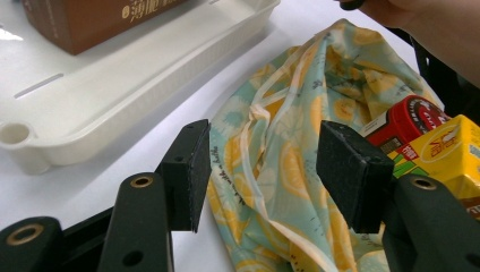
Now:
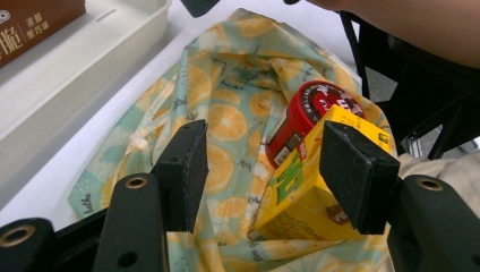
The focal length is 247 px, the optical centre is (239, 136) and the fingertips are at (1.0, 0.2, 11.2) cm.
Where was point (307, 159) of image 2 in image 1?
[422, 158]
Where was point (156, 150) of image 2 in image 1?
[277, 123]
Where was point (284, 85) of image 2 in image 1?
[373, 96]
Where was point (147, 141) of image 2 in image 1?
[269, 113]
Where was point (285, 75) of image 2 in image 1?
[379, 86]
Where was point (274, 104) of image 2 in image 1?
[354, 112]
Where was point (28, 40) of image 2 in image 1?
[162, 6]
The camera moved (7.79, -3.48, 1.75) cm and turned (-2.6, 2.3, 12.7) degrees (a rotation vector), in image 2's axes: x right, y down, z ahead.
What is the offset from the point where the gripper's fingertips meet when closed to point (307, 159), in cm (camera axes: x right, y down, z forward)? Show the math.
Same point in image 1: (422, 158)
Lens distortion: small
With the camera's turn undone = (422, 158) rotated by (2.6, -2.3, -12.7) degrees = (406, 108)
Parallax in x = 406 - 307 = 99 px
Pixels from centre = 406 - 239 = 167 px
Depth = (focal length * move right - pixels from centre * move ahead) / parallax = (247 * 7.79 - 167 * 1.75) / 99 = (1924.13 - 292.25) / 99 = 1631.88 / 99 = 16.5 cm
Right of the camera = (x - centre x) * depth / focal length = (307 - 239) * 16.5 / 247 = 4.5 cm
Down from the camera = (y - centre y) * depth / focal length = (159 - 136) * 16.5 / 247 = 1.5 cm
From the fingertips = (right, down, depth) - fingertips = (4.5, 1.5, 16.5) - (1.0, 0.2, 11.2) = (3.5, 1.3, 5.3) cm
Is that point where the fingertips would close? no
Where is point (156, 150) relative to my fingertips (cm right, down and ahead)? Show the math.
Same point in image 1: (277, 123)
Lens distortion: small
With the camera's turn undone = (277, 123) rotated by (2.6, -2.3, -12.7) degrees = (262, 105)
Parallax in x = 262 - 156 = 106 px
Pixels from centre = 262 - 239 = 23 px
Depth = (focal length * move right - pixels from centre * move ahead) / parallax = (247 * 7.79 - 23 * 1.75) / 106 = (1924.13 - 40.25) / 106 = 1883.88 / 106 = 17.8 cm
Right of the camera = (x - centre x) * depth / focal length = (156 - 239) * 17.8 / 247 = -6.0 cm
Down from the camera = (y - centre y) * depth / focal length = (150 - 136) * 17.8 / 247 = 1.0 cm
From the fingertips = (right, down, depth) - fingertips = (-6.0, 1.0, 17.8) - (1.0, 0.2, 11.2) = (-7.0, 0.8, 6.6) cm
Is that point where the fingertips would close? no
